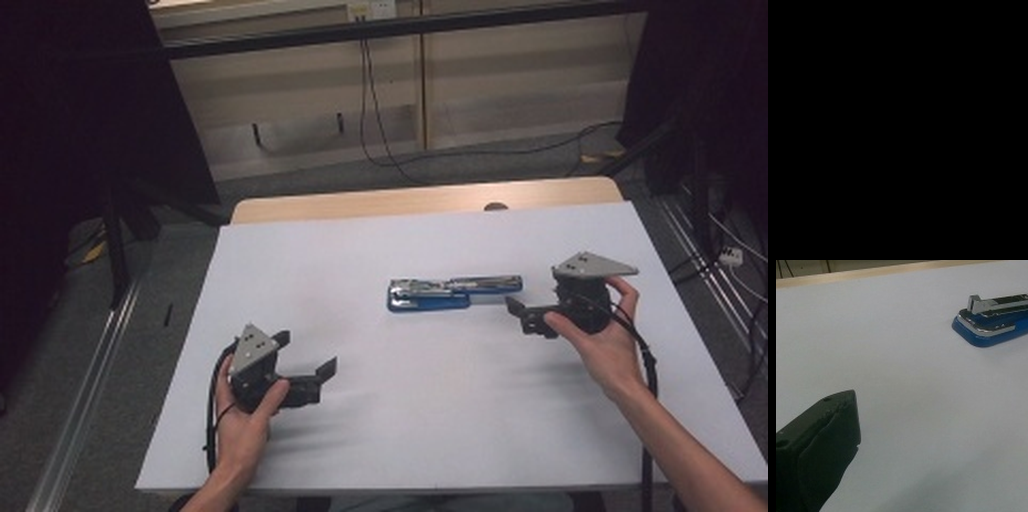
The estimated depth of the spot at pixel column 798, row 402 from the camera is nineteen centimetres.
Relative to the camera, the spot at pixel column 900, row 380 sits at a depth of twenty-one centimetres.
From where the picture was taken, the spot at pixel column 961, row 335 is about twenty-five centimetres away.
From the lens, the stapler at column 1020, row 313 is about twenty-five centimetres away.
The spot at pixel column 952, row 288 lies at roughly thirty-five centimetres from the camera.
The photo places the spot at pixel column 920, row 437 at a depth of sixteen centimetres.
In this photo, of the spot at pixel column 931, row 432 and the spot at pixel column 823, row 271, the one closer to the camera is the spot at pixel column 931, row 432.
